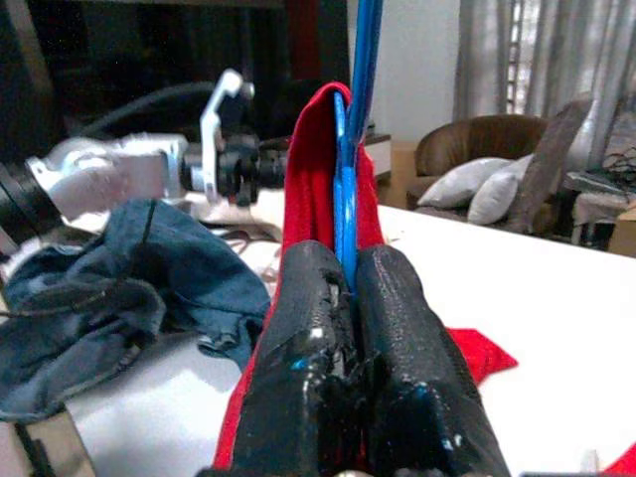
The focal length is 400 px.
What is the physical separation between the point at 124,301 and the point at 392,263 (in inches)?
17.81

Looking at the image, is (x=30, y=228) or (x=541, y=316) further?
(x=541, y=316)

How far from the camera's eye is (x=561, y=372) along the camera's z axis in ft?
1.295

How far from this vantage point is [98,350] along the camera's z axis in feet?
1.464

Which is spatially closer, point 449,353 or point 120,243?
point 449,353

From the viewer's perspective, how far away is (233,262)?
1.651ft

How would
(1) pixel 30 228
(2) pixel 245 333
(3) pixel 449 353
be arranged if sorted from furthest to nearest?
(2) pixel 245 333 → (1) pixel 30 228 → (3) pixel 449 353

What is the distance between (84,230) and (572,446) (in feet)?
2.067

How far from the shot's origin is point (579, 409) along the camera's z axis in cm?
35.0

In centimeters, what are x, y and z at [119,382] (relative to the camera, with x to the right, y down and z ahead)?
(-20.0, 14.9, 41.2)

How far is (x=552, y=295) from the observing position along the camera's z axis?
52.8cm

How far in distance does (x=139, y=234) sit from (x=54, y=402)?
0.191m

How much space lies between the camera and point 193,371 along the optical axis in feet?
1.385

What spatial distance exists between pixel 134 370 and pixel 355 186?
41.3 cm

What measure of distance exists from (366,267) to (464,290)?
1.699 feet

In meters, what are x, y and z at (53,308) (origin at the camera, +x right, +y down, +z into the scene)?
(-0.289, 0.080, 0.443)

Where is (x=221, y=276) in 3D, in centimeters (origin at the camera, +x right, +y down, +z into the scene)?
(-11.3, 4.9, 48.5)

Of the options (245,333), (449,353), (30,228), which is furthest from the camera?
(245,333)

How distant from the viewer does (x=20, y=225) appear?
0.322m

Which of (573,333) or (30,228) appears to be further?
(573,333)

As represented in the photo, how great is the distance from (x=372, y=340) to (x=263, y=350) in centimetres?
1.8

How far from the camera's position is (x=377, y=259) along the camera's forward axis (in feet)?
0.269

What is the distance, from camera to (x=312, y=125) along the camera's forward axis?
128mm
